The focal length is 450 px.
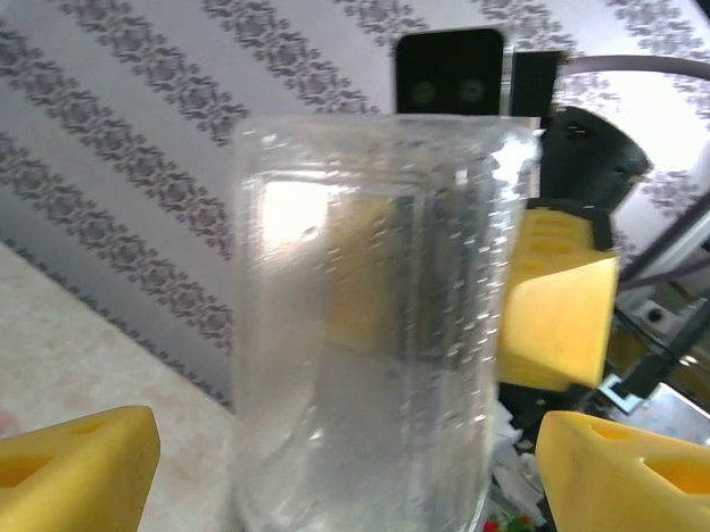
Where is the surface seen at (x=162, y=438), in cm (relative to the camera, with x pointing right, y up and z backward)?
(-24.6, -22.0, -56.0)

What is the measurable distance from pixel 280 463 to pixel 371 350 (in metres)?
0.03

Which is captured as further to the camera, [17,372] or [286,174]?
[17,372]

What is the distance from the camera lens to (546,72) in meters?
0.17

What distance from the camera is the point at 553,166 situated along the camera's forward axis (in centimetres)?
23.1

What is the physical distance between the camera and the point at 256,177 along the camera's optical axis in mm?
78

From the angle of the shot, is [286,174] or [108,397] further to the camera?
[108,397]

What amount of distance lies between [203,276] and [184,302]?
0.183 feet

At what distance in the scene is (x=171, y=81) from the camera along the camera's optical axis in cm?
64.8

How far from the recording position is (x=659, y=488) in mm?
62

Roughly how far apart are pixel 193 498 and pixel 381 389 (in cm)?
55.0

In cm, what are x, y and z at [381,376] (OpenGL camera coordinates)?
(0.5, -1.9, -7.6)

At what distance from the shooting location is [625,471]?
0.07 metres

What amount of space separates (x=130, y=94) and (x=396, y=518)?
0.72 m

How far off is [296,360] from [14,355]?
567mm

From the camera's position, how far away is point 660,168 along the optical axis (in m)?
0.74

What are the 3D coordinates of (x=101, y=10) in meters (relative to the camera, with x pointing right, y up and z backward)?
(-0.358, 0.361, -0.619)

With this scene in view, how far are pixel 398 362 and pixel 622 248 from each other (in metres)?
0.83

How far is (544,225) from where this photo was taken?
13.1 centimetres

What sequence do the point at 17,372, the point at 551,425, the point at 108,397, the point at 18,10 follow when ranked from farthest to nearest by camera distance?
the point at 18,10
the point at 108,397
the point at 17,372
the point at 551,425

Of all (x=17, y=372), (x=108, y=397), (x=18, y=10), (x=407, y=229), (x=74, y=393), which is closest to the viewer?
(x=407, y=229)

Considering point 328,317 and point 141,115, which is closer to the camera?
point 328,317

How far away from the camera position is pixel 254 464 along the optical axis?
9.0 centimetres
